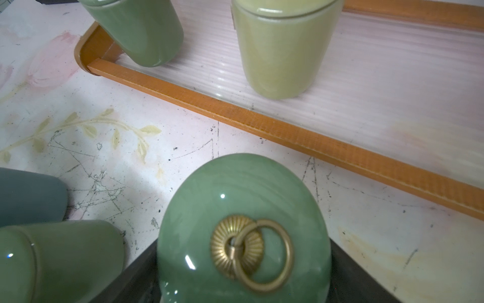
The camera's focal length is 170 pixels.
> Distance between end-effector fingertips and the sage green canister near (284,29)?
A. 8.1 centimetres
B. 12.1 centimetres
B
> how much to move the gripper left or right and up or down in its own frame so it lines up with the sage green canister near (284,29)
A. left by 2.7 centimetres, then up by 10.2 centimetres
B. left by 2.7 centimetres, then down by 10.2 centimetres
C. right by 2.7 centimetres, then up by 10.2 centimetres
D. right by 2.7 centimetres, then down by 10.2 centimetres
C
